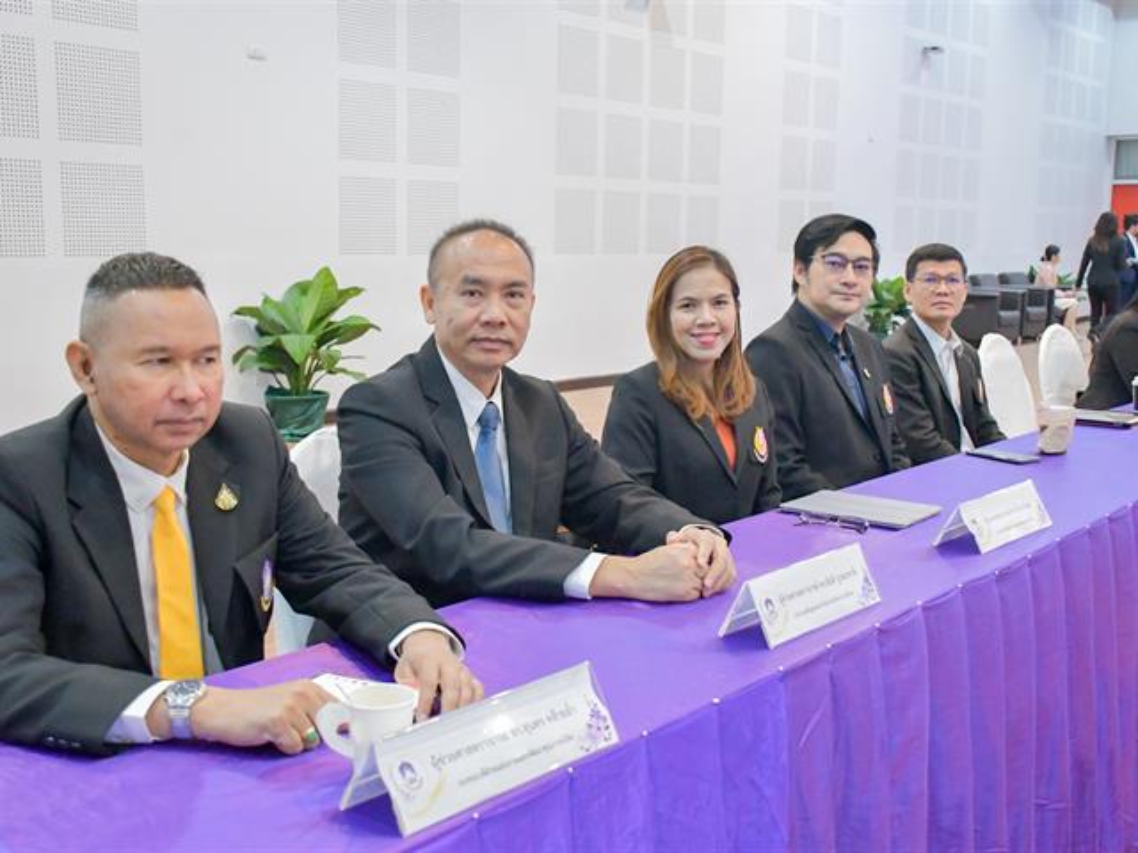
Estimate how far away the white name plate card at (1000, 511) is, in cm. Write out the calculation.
Opposite edges: (933, 544), (1043, 501)
Physical size ≈ 21.6 cm
Apparent size = √((1043 − 933)² + (544 − 501)²) = 118 px
Focal length ≈ 1090 px
Depth = focal length × physical size ÷ apparent size = 1090 × 21.6 ÷ 118 = 199.5 cm
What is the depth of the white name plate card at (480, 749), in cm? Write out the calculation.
Opposite edges: (342, 800), (597, 687)
Physical size ≈ 26.7 cm
Apparent size = √((597 − 342)² + (800 − 687)²) = 279 px
Depth = focal length × physical size ÷ apparent size = 1090 × 26.7 ÷ 279 = 104.3 cm
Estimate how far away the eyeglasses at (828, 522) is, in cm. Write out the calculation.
Opposite edges: (798, 517), (868, 527)
Physical size ≈ 14.5 cm
Apparent size = √((868 − 798)² + (527 − 517)²) = 71 px
Depth = focal length × physical size ÷ apparent size = 1090 × 14.5 ÷ 71 = 222.6 cm
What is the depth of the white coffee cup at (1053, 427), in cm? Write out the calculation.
Opposite edges: (1056, 405), (1056, 455)
Physical size ≈ 13.7 cm
Apparent size = 455 − 405 = 50 px
Depth = focal length × physical size ÷ apparent size = 1090 × 13.7 ÷ 50 = 298.7 cm
